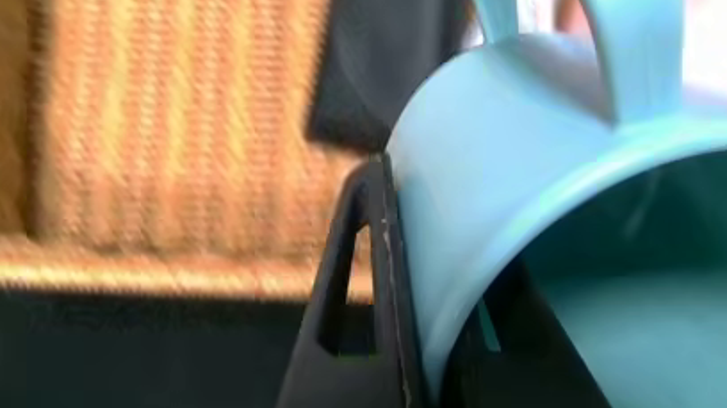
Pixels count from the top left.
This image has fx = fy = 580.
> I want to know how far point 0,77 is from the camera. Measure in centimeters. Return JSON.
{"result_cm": 25.2}
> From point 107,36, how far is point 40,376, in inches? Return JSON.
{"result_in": 6.7}
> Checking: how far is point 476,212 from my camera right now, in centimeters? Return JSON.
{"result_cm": 7.9}
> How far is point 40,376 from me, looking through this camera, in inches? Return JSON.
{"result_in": 10.9}
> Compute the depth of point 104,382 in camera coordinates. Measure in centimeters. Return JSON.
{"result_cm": 28.1}
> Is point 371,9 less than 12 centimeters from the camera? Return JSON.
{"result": false}
